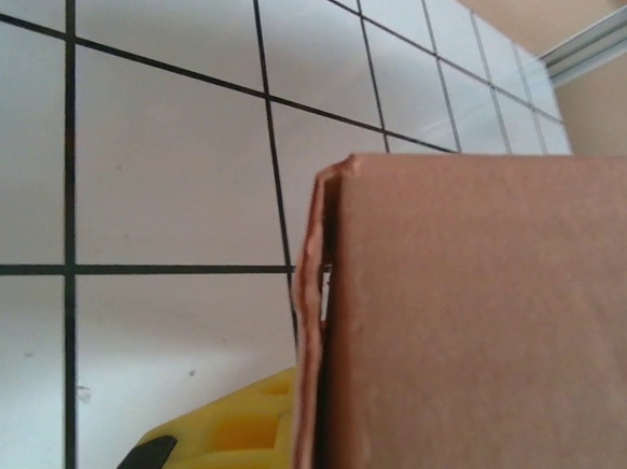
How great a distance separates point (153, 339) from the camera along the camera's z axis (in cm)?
16.6

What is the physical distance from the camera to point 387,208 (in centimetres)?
6.6

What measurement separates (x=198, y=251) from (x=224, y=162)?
0.05 meters

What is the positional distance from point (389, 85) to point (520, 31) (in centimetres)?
35.1

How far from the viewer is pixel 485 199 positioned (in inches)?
2.66

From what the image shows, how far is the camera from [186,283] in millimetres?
182

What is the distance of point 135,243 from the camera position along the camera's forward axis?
17.2 centimetres

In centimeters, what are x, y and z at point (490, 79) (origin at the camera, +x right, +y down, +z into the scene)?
(19.3, -16.9, 46.2)

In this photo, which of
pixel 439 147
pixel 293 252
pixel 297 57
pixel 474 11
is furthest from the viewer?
pixel 474 11

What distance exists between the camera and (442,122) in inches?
14.35

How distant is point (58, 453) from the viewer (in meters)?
0.14

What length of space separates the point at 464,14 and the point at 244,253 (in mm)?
414

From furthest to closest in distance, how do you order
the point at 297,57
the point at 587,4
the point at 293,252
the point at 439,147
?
1. the point at 587,4
2. the point at 439,147
3. the point at 297,57
4. the point at 293,252

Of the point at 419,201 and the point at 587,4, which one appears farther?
the point at 587,4

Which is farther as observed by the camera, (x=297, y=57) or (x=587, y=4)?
(x=587, y=4)

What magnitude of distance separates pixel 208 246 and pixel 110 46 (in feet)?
0.33

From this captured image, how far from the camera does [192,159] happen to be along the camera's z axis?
0.20m

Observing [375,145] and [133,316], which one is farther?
[375,145]

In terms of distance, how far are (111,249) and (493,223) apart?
147mm

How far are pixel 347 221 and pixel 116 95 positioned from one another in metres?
0.16

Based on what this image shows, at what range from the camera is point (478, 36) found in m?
0.47

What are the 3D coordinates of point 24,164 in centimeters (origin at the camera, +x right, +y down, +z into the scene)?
(-10.6, -2.6, 15.5)

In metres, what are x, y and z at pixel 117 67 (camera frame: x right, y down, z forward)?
(-0.087, -0.075, 0.189)
